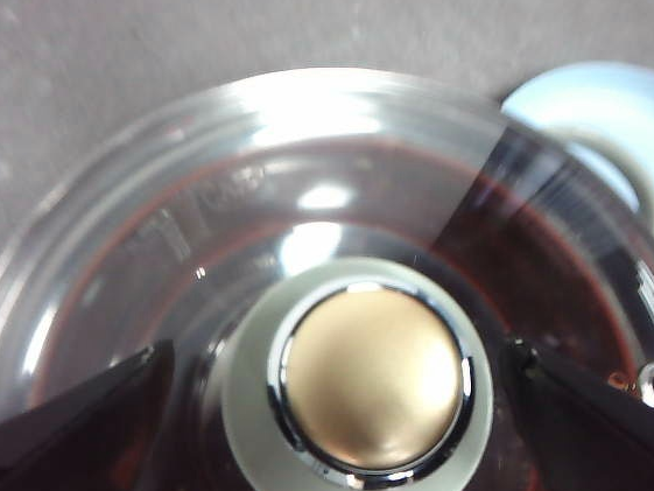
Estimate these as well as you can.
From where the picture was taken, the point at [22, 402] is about 18 cm away.
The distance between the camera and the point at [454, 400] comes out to 12 cm.
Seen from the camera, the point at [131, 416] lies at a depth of 11 cm.
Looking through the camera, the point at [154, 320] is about 23 cm away.
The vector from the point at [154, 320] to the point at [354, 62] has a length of 24 cm.
